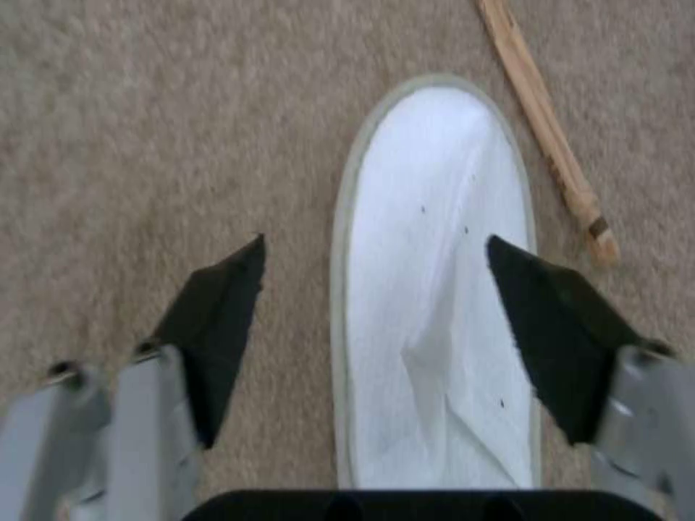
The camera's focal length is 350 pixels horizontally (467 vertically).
Query: The wooden stick at (543, 123) — depth? In millimetres, please.
Result: ~204mm
Query: Let me check the distance from the wooden stick at (543, 123) to point (98, 161). In millimetres, please.
Result: ~239mm
Query: Work out how far point (211, 213) is from the camera's viewpoint. In millimetres, please.
Result: ~168mm
Query: In terms of distance to the camera, which is greater: point (408, 272) or point (656, 234)?
Result: point (656, 234)
Query: How far does the camera sit from point (258, 174)? In millimetres, please.
Result: ~178mm
Query: What's the distance from my viewpoint to point (98, 161)? In millimetres, please.
Result: ~166mm
